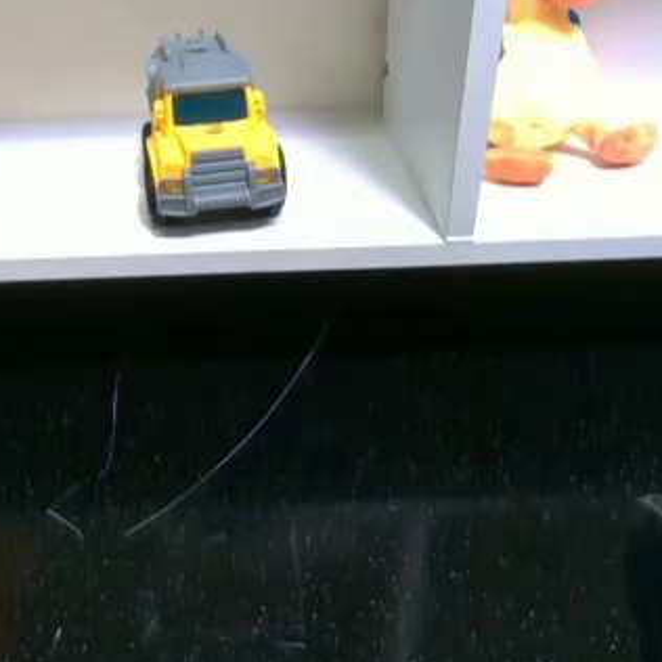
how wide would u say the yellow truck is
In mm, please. 61 millimetres
